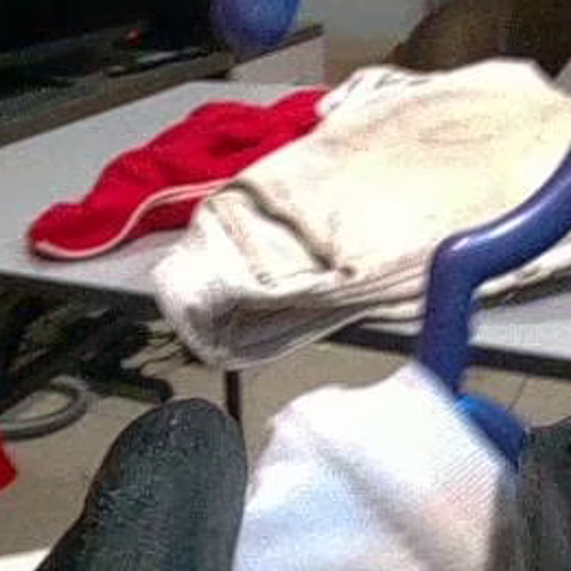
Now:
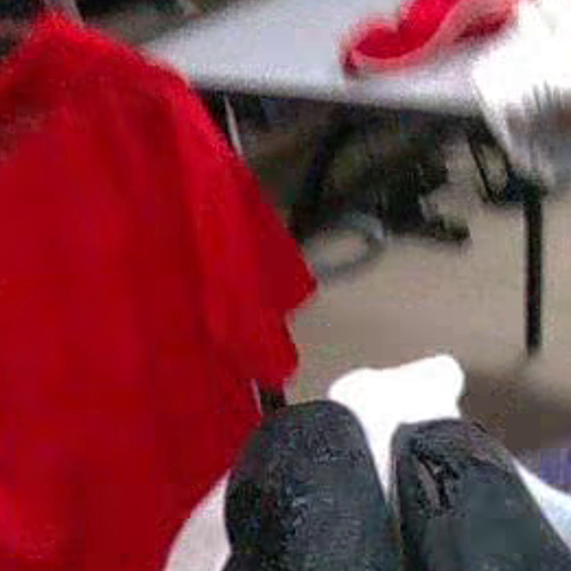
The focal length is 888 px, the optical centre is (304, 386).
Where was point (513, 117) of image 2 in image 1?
[193, 311]
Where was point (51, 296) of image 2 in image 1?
out of view
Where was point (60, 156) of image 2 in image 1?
out of view
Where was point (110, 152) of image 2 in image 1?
out of view
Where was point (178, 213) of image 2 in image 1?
out of view
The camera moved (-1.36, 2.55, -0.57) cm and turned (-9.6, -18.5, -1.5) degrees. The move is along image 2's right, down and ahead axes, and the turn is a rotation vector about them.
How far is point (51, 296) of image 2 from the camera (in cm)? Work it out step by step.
Same point in image 1: out of view, so can't triangulate
Estimated depth: about 67.6 cm
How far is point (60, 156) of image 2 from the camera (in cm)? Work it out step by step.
Same point in image 1: out of view, so can't triangulate
Estimated depth: about 62.1 cm
